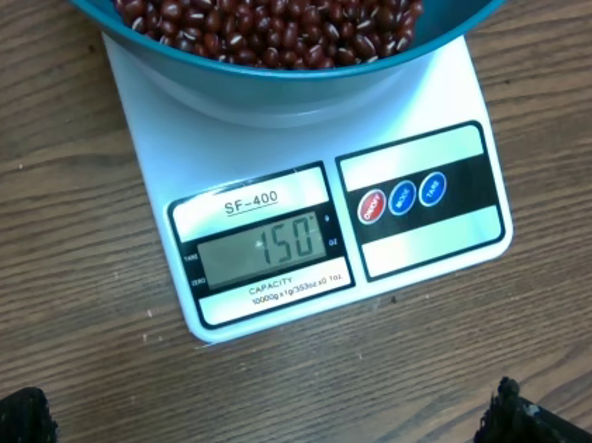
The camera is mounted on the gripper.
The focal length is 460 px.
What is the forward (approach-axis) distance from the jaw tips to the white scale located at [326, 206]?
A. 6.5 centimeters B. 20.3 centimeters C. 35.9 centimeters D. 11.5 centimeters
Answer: D. 11.5 centimeters
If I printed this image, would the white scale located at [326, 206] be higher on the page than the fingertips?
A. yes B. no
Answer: A. yes
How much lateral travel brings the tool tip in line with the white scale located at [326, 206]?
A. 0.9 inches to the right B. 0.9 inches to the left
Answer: A. 0.9 inches to the right
